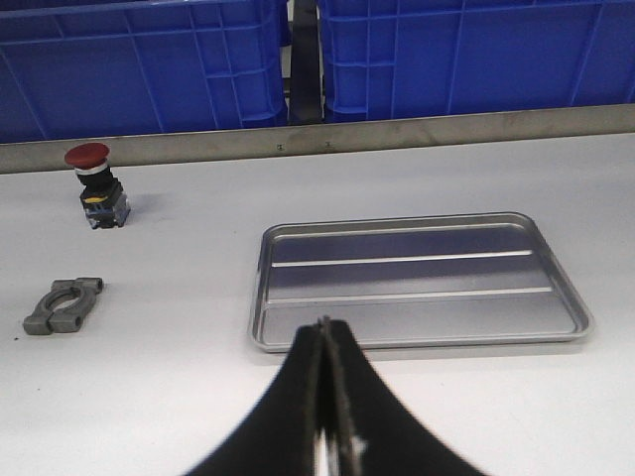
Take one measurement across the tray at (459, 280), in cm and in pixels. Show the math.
Actual size: about 23.2 cm
Edge pixels: (256, 289), (564, 275)
Size in the image = sqrt((564 - 256)^2 + (289 - 275)^2) = 308 px
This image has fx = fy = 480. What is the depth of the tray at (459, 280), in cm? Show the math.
Depth = focal length * actual size / size in the image = 480 * 23.2 / 308 = 36.2 cm
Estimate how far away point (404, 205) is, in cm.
46.0
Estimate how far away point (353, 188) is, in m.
0.489
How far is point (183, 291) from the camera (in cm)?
39.2
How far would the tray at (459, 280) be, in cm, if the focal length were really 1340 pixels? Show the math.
Depth = focal length * actual size / size in the image = 1340 * 23.2 / 308 = 100.9 cm
